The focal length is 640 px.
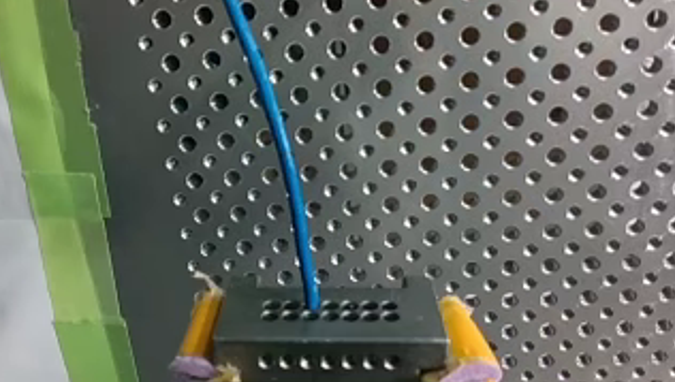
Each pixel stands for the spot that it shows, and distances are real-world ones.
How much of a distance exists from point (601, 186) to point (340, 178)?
5.05 inches

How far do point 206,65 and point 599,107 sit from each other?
186 mm

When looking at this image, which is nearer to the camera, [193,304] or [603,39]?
[603,39]

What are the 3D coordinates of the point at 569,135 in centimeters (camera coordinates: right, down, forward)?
(10.9, -2.6, 30.9)

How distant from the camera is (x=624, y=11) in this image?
0.29 meters

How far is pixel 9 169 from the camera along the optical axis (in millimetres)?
337

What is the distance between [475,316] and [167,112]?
19.5 centimetres

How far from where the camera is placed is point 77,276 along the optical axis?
358 mm

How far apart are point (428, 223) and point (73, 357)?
0.23 meters

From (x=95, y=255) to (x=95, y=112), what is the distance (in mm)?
82

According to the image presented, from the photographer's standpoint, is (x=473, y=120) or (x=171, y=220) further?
(x=171, y=220)

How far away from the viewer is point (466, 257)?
0.34 m

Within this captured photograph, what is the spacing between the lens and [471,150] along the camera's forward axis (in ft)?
1.03

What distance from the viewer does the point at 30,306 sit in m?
0.37

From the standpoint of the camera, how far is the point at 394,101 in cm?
30.9

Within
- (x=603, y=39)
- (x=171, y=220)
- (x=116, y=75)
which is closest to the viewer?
(x=603, y=39)

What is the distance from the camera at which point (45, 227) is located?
0.35 metres

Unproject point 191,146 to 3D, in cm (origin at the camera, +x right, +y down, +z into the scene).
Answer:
(-7.5, -2.3, 32.8)

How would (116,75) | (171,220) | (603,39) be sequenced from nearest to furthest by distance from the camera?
1. (603,39)
2. (116,75)
3. (171,220)

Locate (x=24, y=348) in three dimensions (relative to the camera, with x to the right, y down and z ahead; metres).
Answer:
(-0.189, 0.095, 0.382)

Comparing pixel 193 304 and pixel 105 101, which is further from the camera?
pixel 193 304

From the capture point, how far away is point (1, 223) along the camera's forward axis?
0.35 meters

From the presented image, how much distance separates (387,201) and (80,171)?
0.527ft
